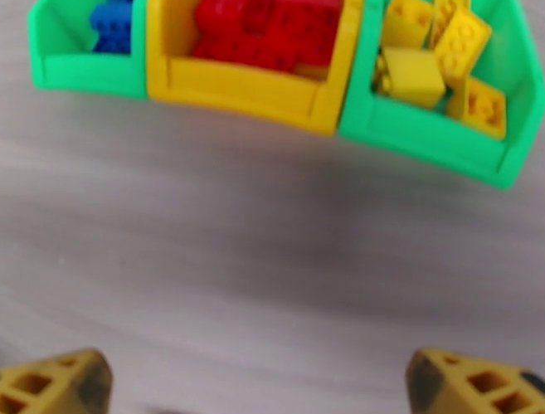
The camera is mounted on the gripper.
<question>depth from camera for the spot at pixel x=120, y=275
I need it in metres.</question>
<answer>0.209m</answer>
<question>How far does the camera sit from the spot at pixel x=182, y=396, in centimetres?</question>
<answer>18.8cm</answer>
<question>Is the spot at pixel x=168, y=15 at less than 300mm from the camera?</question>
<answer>yes</answer>
